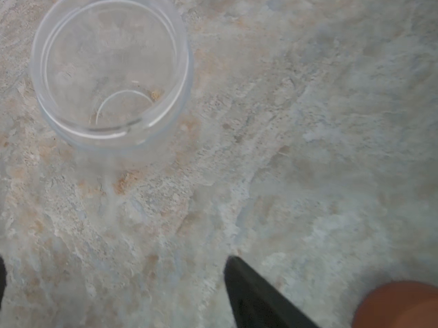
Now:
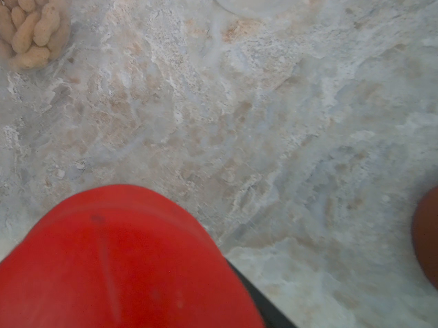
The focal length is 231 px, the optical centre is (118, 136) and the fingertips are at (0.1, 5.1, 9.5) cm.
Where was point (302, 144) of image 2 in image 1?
[217, 287]
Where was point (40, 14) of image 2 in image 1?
out of view
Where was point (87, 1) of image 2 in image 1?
out of view
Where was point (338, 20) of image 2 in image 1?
[218, 139]
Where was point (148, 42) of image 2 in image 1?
[49, 216]
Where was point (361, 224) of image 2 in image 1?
out of view
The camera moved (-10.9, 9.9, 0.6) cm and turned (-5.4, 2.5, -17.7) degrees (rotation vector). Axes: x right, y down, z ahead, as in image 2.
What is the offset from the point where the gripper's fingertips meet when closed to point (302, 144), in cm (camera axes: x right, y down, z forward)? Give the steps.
Same point in image 1: (217, 287)
Lens distortion: small
With the camera's turn undone = (217, 287) rotated by (5.4, -2.5, 17.7) degrees = (157, 276)
Shift in x = 157 - 302 = -145 px
Pixels from centre = 157 - 118 = 39 px
Depth = (focal length · move right - pixels from centre · move ahead) / shift = (231 · (-10.9) - 39 · 0.6) / (-145) = (-2517.9 - 23.4) / (-145) = -2541.3 / (-145) = 17.5 cm
Right of the camera ≈ 14.1 cm
Down from the camera ≈ 0.5 cm
Offset = (right, down, depth) - fingertips = (14.1, 0.5, 17.5) - (0.1, 5.1, 9.5) = (14.0, -4.6, 8.0) cm
Would the fingertips close on that exact spot? no
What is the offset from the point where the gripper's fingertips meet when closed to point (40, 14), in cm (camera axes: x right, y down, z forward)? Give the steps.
Same point in image 1: out of view, so can't triangulate
Depth ≈ 15.6 cm
Right of the camera ≈ -5.2 cm
Down from the camera ≈ -7.7 cm
Offset = (right, down, depth) - fingertips = (-5.2, -7.7, 15.6) - (0.1, 5.1, 9.5) = (-5.3, -12.8, 6.1) cm
Would the fingertips close on that exact spot? no
